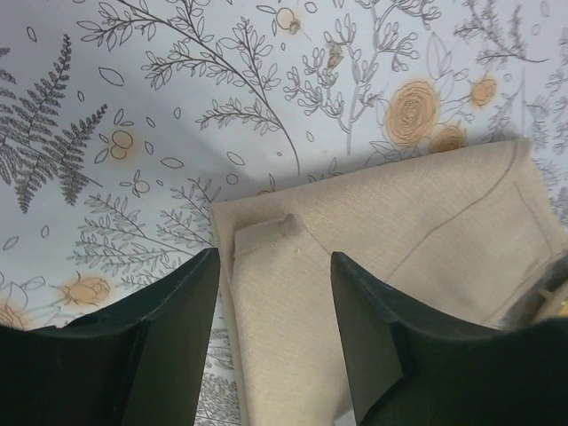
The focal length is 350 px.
What depth would a depth sensor at the camera report for point (x=193, y=73)? Report lengths in cm. A rough figure will do.
It's about 16 centimeters away.

how far away is point (x=351, y=365) from the camera in this shot
Report lengths in cm. A rough figure will do.
11 centimeters.

Please tell me the depth of point (x=309, y=409) as seen from the camera. Report lengths in cm. A rough figure will do.
27 centimeters.

Point (x=48, y=301) or point (x=209, y=37): which one is nearer the camera?
It looks like point (x=209, y=37) is nearer.

Find the distance between point (x=326, y=134) and the camera. Report lengths in cm. A rough figure will do.
Depth: 19 centimeters.

What's the straight distance from point (x=193, y=73) over to point (x=326, y=134)? Report lengths in cm. A rough figure will do.
My estimate is 8 centimeters.

In three-dimensional space, how far apart are point (x=209, y=37) and point (x=309, y=409)? Report lengths in cm. A rough figure will do.
I get 26 centimeters.

